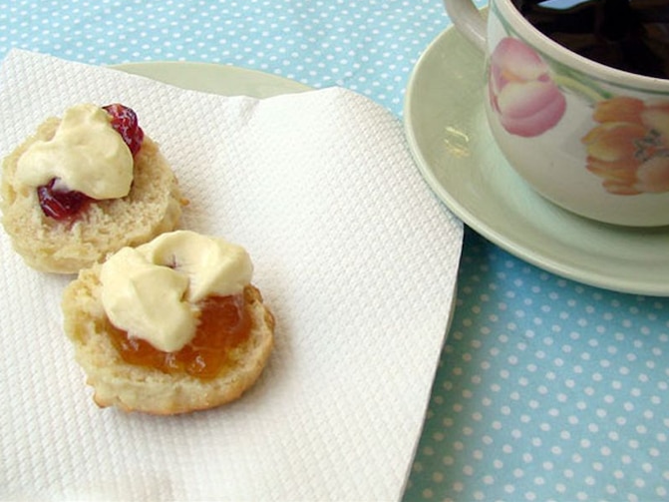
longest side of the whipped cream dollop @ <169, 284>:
1.6 in.
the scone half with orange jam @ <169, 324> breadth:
2.1 in.
